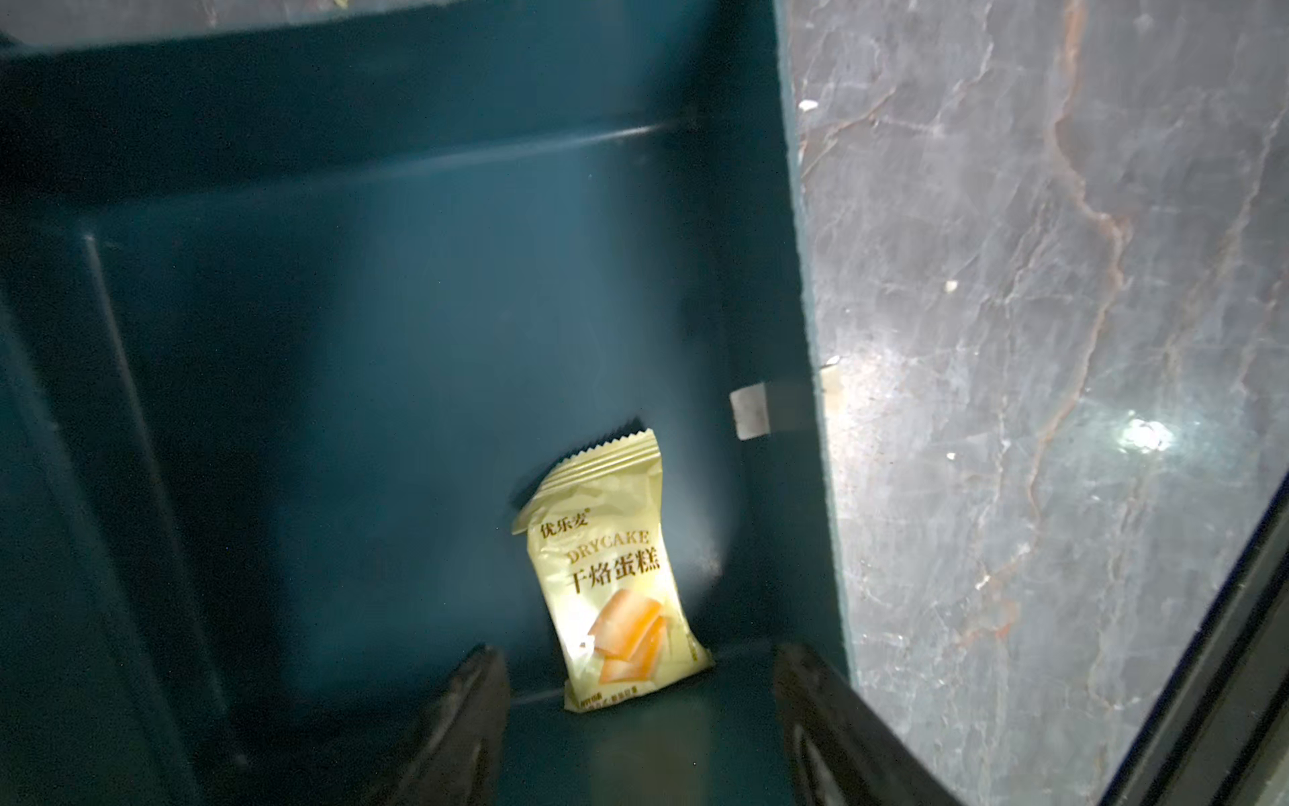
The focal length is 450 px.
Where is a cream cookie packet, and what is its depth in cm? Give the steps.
Position in the image: (613, 578)
Edge pixels: (576, 454), (646, 694)
Apparent size = √((646 - 576)² + (694 - 454)²) = 250 px
Real size ≈ 8.3 cm
Distance = focal length · real size / apparent size = 450 · 8.3 / 250 = 14.9 cm
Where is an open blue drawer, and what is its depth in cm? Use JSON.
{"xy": [350, 314], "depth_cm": 14.7}
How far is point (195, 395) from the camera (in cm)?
14.7
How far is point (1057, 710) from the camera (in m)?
0.18
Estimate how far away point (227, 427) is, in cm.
14.8
